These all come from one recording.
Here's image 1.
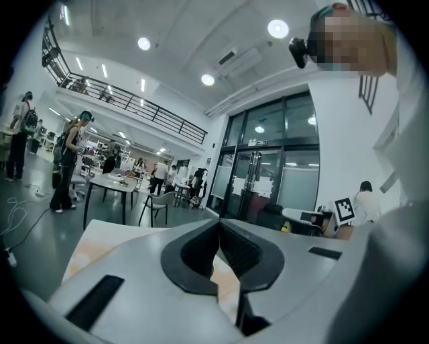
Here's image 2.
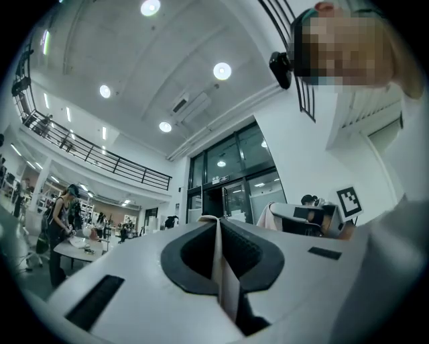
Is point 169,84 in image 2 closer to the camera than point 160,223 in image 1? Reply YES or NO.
NO
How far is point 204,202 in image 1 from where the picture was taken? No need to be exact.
around 402 cm
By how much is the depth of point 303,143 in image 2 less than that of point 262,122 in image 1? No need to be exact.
136 cm
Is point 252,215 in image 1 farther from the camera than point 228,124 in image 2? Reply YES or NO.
NO
